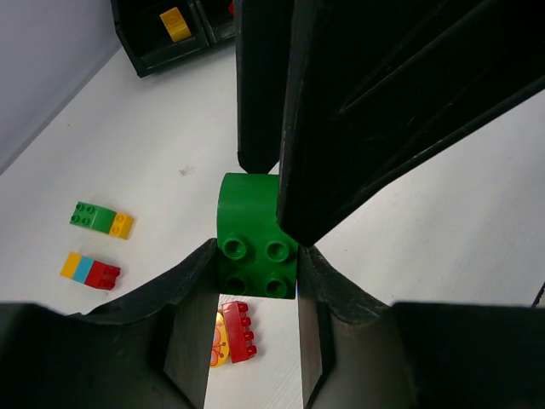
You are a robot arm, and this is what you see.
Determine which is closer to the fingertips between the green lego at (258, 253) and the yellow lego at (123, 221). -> Given the green lego at (258, 253) and the yellow lego at (123, 221), the closer one to the gripper is the green lego.
